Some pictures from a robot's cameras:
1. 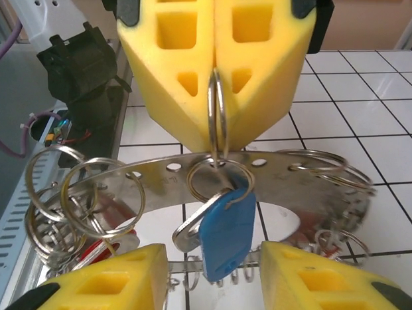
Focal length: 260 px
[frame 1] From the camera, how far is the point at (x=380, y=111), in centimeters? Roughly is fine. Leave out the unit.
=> 50
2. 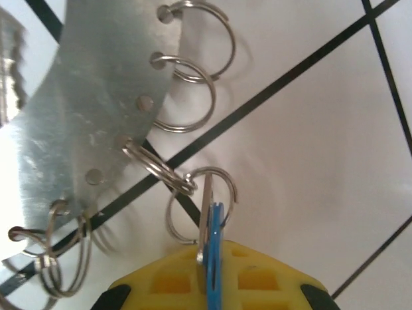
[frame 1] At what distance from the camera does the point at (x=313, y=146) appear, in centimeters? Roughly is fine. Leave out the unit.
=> 43
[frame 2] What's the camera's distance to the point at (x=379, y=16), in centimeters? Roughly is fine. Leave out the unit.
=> 10
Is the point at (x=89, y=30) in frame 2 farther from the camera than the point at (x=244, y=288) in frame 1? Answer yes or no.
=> No.
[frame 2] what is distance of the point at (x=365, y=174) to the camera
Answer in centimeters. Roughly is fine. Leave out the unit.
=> 11
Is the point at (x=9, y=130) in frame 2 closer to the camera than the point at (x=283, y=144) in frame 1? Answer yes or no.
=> Yes.
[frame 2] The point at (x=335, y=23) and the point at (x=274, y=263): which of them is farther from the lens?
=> point at (x=335, y=23)
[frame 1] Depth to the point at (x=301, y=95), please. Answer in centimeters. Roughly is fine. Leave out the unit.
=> 52
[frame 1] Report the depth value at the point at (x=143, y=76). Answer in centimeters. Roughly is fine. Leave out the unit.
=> 7
